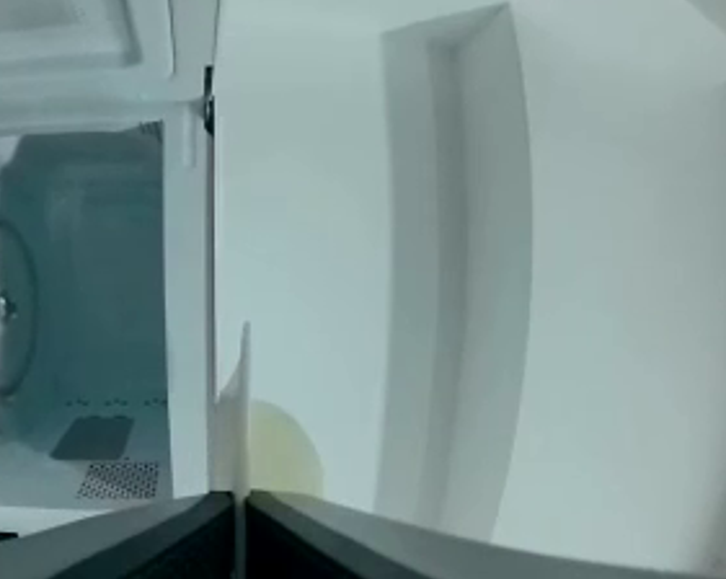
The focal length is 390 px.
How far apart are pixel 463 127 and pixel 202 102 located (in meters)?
0.616

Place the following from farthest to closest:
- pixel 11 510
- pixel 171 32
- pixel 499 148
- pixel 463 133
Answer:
pixel 463 133, pixel 499 148, pixel 11 510, pixel 171 32

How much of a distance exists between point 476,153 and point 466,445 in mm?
530

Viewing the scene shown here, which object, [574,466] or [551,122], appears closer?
[551,122]

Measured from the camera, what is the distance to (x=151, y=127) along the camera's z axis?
22.7cm

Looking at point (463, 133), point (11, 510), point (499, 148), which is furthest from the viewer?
point (463, 133)

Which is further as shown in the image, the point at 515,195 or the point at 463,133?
the point at 463,133

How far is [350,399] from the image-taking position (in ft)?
2.213

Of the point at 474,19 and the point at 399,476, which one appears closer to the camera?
the point at 474,19

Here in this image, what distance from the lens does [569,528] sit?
74.3 cm

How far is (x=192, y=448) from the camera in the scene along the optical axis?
23.8cm

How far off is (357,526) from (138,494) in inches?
9.98

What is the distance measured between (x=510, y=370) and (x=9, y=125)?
0.696 metres

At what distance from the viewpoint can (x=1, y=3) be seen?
0.099 meters

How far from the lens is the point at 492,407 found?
67.3cm

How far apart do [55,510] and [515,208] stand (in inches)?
27.23

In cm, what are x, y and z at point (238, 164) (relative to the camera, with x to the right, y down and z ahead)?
(-18.4, -19.7, 56.4)

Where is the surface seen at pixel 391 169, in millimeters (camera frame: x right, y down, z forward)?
(53, -205, 673)

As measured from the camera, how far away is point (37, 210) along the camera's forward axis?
1.140ft

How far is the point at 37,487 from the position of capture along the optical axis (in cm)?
21.1

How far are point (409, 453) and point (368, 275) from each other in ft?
1.171

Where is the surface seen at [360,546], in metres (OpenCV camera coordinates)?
(0.002, 0.052, 0.072)

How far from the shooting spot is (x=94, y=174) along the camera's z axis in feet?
1.239
